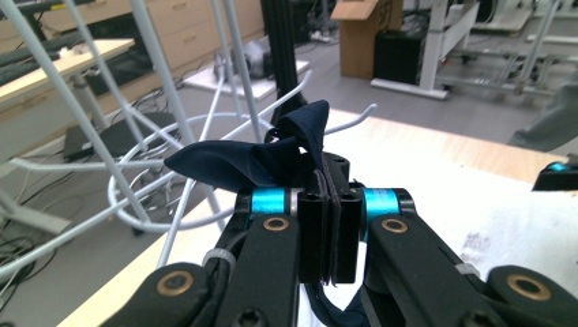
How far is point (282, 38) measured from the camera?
4.083 ft

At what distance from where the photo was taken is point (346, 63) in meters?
2.269

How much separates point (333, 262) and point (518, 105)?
2163mm

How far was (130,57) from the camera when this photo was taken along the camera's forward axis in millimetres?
2327

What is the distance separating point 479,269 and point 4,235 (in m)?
1.819

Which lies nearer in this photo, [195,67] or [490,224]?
[490,224]

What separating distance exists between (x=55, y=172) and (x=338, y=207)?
215.4cm

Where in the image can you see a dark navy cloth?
(259,160)

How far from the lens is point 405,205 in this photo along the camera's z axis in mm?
85

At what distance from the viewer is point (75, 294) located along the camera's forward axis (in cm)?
108.2

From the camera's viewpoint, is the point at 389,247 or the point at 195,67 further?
the point at 195,67

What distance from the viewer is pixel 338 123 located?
60.3 cm

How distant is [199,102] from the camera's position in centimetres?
224.5

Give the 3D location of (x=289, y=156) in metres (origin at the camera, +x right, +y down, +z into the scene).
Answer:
(0.000, -0.003, 0.122)

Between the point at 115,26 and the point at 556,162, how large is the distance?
103.53 inches

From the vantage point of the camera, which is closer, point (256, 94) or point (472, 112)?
point (472, 112)

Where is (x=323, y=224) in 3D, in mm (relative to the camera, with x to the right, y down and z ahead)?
(10, 17, 84)

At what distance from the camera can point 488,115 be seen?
5.590 ft
